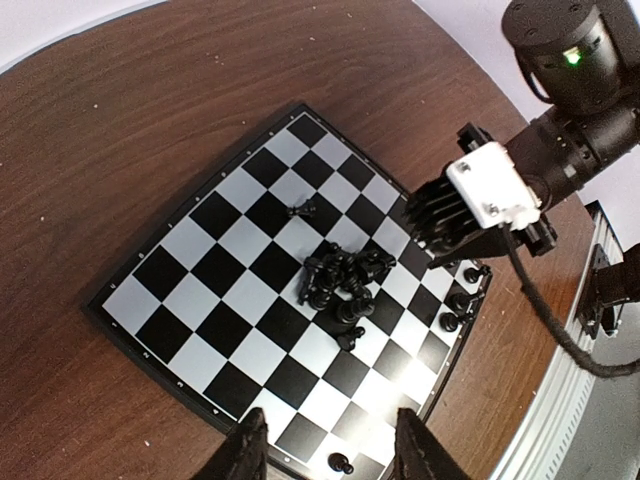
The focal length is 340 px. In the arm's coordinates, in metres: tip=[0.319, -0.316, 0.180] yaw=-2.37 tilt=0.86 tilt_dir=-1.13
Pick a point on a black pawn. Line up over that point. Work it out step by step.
Black pawn: at (338, 462)
Where the gripper would land: (258, 394)
Offset right in the picture ≈ 0.064 m
Offset up in the picture ≈ -0.055 m
Picture right, in the arm's axes = (cos(yaw), sin(yaw)) = (cos(-2.37), sin(-2.37)) = (-0.717, -0.697)
Picture up, in the arm's axes = (-sin(yaw), cos(yaw)) = (0.697, -0.717)
Move = offset right * picture right + offset up * picture up = 0.064 * (-0.717, -0.697) + (-0.055) * (0.697, -0.717) = (-0.084, -0.005) m
Goal = tip + move = (0.319, -0.316) + (-0.084, -0.005) = (0.235, -0.321) m
Distance to move = sqrt((-0.084)^2 + (-0.005)^2) = 0.084 m
Lined up already (within 0.02 m)? 0.084 >= 0.02, so no
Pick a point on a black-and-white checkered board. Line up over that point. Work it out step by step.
Black-and-white checkered board: at (203, 309)
Where the gripper would land: (258, 394)
Offset right in the picture ≈ -0.045 m
Offset up in the picture ≈ 0.059 m
Picture right, in the arm's axes = (cos(yaw), sin(yaw)) = (cos(-2.37), sin(-2.37)) = (-0.717, -0.697)
Picture up, in the arm's axes = (-sin(yaw), cos(yaw)) = (0.697, -0.717)
Move = offset right * picture right + offset up * picture up = -0.045 * (-0.717, -0.697) + 0.059 * (0.697, -0.717) = (0.073, -0.011) m
Goal = tip + move = (0.319, -0.316) + (0.073, -0.011) = (0.392, -0.327) m
Distance to move = sqrt(0.073^2 + (-0.011)^2) = 0.074 m
Lined up already (within 0.02 m)? 0.074 >= 0.02, so no
